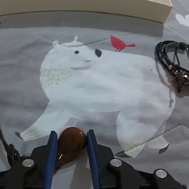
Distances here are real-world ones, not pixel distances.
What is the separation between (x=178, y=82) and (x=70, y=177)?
0.150m

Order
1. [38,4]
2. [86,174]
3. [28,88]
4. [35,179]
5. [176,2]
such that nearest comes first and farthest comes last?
[35,179], [86,174], [28,88], [38,4], [176,2]

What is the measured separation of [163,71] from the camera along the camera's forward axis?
158 millimetres

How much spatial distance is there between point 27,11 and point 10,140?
0.172m

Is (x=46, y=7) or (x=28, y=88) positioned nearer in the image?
(x=28, y=88)

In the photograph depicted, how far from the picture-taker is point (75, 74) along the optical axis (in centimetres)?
15.1

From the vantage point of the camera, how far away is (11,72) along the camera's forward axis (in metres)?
0.149

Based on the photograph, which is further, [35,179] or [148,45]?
[148,45]

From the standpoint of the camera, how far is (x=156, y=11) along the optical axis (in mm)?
165

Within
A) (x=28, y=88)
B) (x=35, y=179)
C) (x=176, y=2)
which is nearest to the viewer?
(x=35, y=179)

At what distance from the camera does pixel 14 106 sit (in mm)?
138

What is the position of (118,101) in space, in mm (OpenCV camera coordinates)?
(23, 7, 145)

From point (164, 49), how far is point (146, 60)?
0.030 m

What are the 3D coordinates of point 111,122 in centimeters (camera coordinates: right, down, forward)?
(1.6, 2.5, 13.8)

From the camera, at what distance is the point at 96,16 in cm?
17.8

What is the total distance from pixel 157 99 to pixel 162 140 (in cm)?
4.2

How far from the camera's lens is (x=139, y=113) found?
0.142m

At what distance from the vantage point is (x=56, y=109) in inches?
5.49

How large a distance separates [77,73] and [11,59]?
81mm

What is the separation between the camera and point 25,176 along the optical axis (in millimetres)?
61

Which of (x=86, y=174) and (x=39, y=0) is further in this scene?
(x=39, y=0)

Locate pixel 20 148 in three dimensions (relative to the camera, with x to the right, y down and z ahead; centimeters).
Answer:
(-6.9, 5.2, 12.6)

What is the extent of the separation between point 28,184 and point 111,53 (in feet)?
0.473
